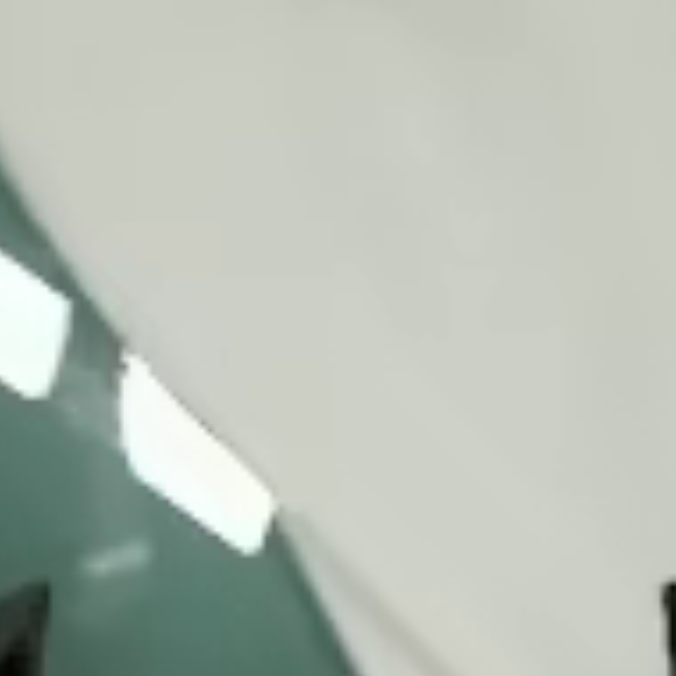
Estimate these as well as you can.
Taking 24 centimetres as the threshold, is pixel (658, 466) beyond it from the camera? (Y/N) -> Y
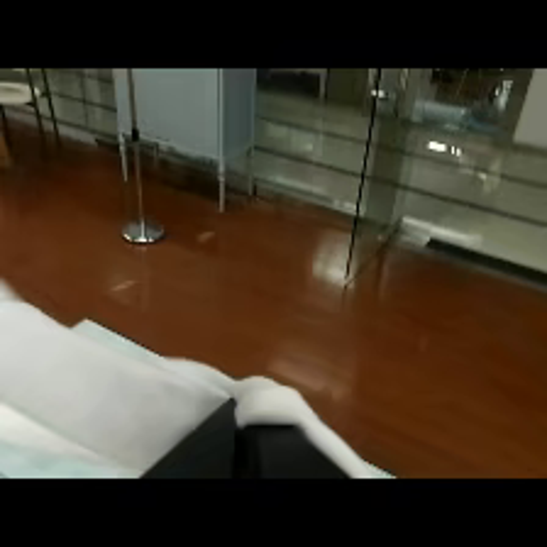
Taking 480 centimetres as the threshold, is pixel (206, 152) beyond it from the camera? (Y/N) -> N
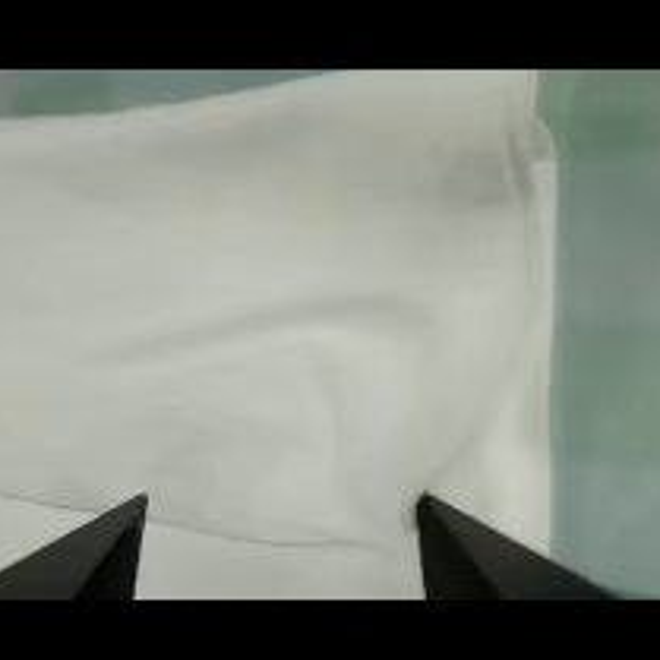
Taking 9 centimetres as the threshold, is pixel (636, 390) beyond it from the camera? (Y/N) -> Y
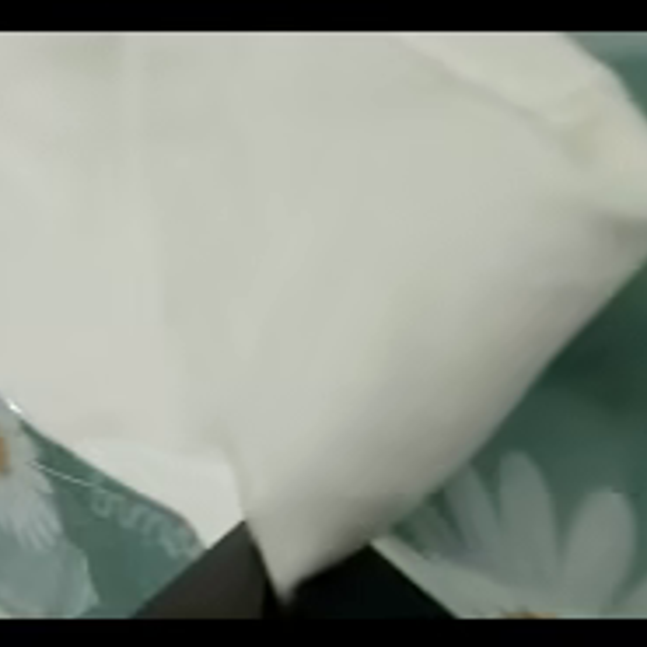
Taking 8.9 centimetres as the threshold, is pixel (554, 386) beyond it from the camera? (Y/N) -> Y
